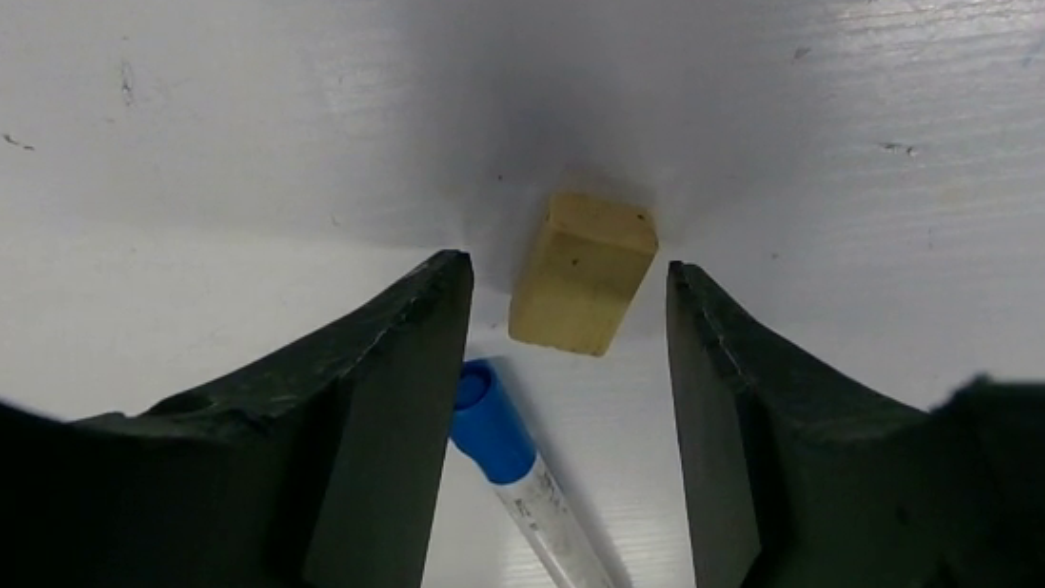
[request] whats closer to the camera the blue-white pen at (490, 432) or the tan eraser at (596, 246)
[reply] the tan eraser
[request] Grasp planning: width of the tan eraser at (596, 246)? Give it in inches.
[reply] 0.8in
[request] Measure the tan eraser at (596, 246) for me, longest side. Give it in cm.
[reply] 3.3cm
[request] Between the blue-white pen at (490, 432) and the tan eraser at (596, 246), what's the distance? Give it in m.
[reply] 0.064m
